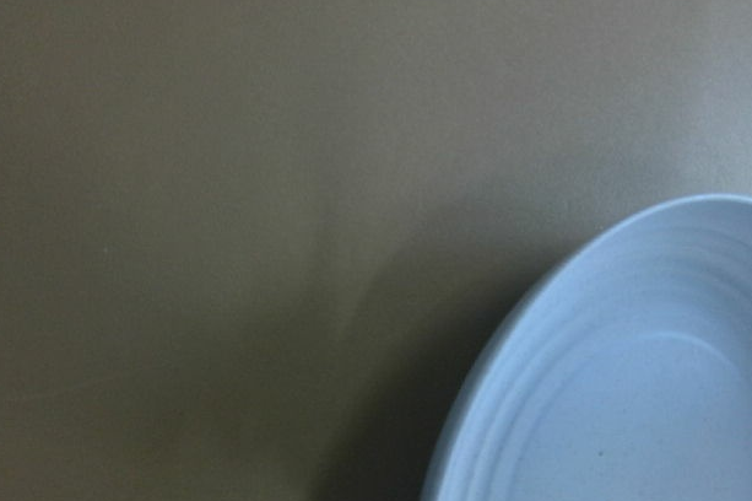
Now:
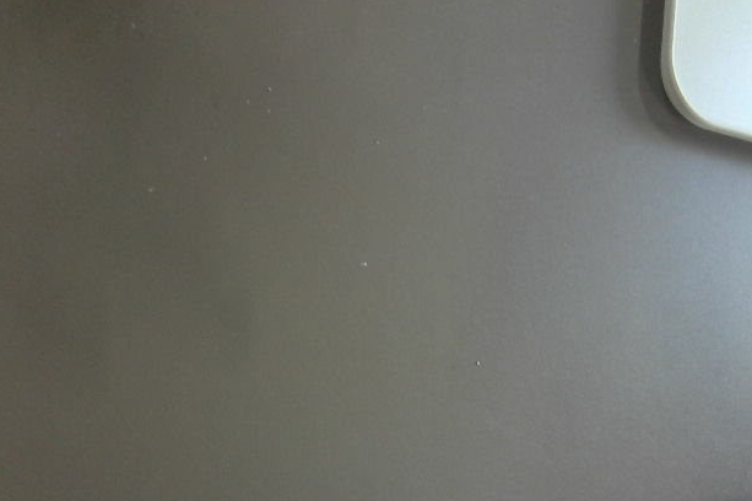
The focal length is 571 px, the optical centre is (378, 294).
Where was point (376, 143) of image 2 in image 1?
out of view
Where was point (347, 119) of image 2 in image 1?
out of view
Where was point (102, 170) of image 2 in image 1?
out of view
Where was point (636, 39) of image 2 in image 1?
out of view
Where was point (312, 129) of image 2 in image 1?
out of view
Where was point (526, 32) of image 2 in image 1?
out of view
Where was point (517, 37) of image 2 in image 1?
out of view
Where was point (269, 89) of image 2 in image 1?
out of view
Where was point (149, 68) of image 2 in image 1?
out of view
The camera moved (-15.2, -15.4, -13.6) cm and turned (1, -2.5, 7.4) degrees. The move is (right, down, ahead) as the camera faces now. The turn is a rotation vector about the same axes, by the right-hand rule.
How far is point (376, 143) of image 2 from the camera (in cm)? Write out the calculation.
Match in image 1: out of view, so can't triangulate
Estimated depth: about 26.2 cm
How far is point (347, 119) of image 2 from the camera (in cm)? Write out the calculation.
Match in image 1: out of view, so can't triangulate
Estimated depth: about 25.8 cm
